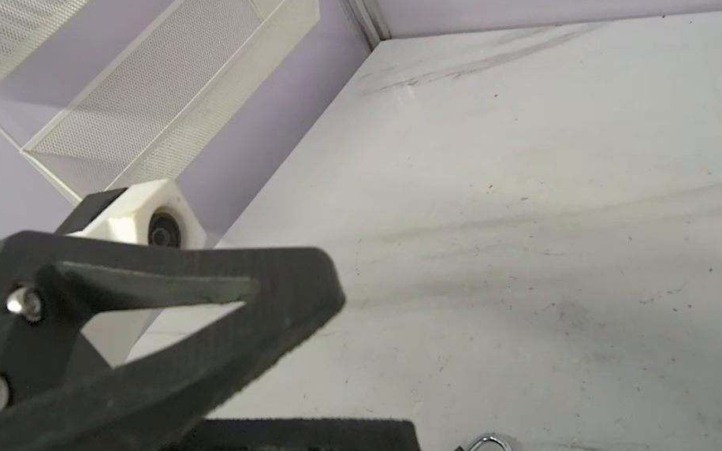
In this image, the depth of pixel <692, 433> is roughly 12.7 inches.
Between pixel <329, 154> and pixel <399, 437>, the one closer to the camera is pixel <399, 437>.
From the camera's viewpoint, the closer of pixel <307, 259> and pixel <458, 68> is pixel <307, 259>.
